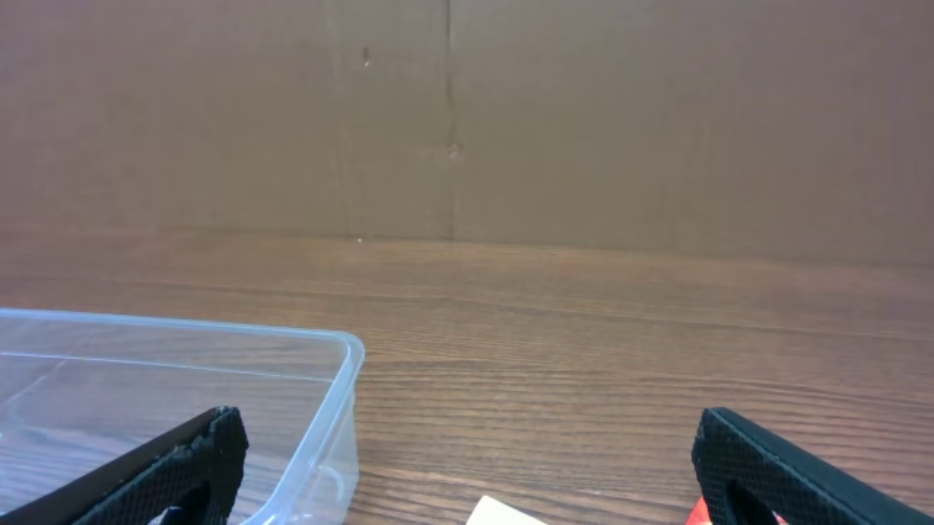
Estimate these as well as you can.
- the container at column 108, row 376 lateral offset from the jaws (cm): 25.9 to the left
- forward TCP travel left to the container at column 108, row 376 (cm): 20.2
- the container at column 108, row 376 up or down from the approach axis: down
